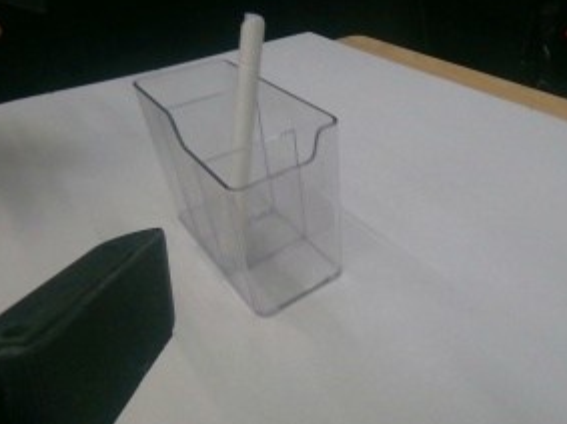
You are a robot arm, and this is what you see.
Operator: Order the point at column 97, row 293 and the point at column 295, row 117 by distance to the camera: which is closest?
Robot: The point at column 97, row 293
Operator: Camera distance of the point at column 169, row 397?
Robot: 21.1 centimeters
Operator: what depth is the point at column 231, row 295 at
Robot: 26.1 centimeters
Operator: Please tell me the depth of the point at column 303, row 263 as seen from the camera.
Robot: 24.4 centimeters
